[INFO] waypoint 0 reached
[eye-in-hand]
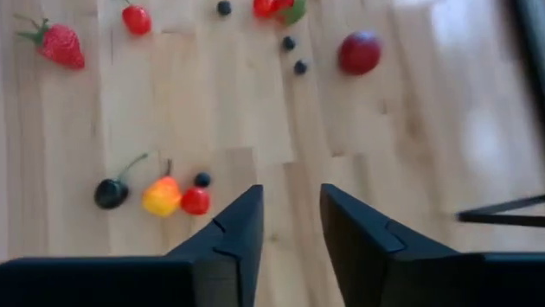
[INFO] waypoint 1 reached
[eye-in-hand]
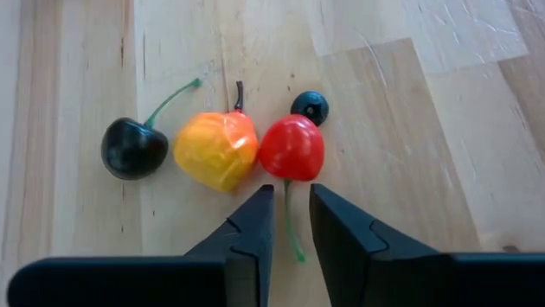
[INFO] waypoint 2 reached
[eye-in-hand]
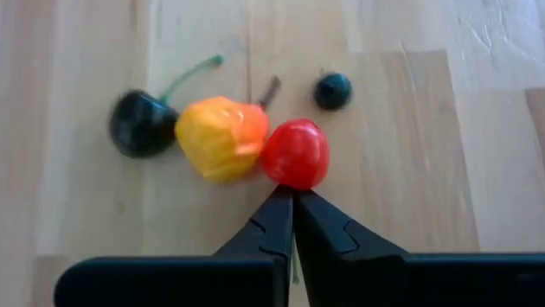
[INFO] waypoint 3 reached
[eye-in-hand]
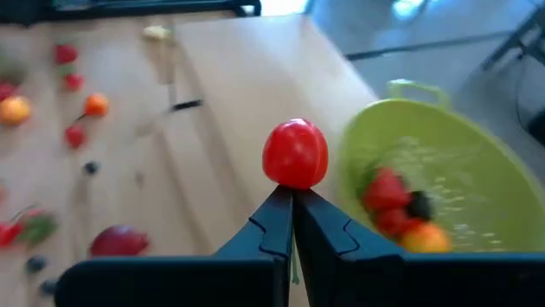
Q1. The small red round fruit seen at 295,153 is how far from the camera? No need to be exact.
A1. 10 cm

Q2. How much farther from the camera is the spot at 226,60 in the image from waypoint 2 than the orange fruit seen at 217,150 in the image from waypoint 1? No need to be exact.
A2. 3 cm

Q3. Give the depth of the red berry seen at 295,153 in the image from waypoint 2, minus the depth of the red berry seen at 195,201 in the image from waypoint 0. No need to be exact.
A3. -14 cm

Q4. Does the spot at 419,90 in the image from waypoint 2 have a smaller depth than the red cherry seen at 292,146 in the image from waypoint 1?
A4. no

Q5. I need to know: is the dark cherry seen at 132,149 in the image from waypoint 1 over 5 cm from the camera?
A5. yes

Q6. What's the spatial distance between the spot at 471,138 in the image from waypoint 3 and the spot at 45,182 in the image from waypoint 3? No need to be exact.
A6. 46 cm

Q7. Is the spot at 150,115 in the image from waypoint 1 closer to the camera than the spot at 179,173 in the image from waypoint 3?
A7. yes

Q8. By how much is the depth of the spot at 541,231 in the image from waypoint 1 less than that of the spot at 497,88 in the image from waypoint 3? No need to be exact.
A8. 206 cm

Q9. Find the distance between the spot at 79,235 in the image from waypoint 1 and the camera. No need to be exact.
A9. 13 cm

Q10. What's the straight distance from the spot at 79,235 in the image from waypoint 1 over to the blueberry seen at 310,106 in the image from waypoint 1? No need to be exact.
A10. 12 cm

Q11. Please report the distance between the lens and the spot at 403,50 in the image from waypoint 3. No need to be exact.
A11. 219 cm

